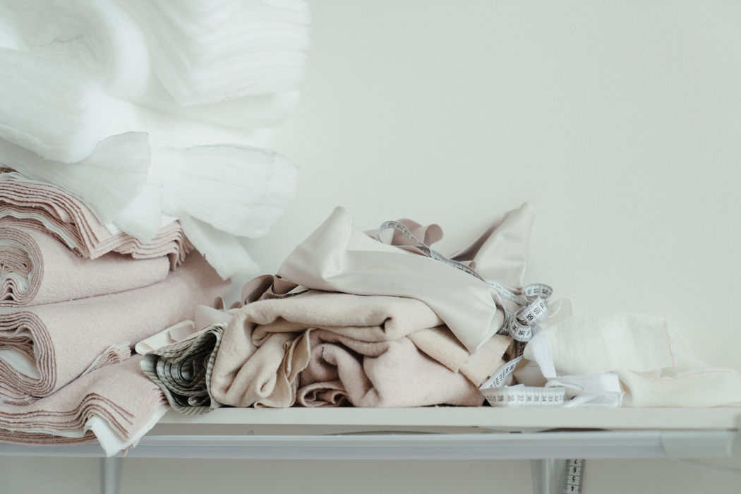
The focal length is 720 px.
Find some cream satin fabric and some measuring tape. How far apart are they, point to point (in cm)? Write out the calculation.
Cream satin fabric: at (417, 271), depth ~ 90.0 cm
Measuring tape: at (509, 327), depth ~ 95.4 cm
Gap in the image plane ~ 14.7 cm
Depth gap = 95.4 - 90.0 = 5.4 cm
Distance = sqrt(gap in the image plane**2 + depth gap**2) = sqrt(14.7**2 + 5.4**2) = 15.7 cm
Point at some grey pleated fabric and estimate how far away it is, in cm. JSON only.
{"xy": [187, 370], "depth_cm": 88.5}
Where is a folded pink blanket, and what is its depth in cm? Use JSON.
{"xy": [355, 348], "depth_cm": 82.9}
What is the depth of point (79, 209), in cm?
93.1
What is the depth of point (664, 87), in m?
1.130
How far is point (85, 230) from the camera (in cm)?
93.1
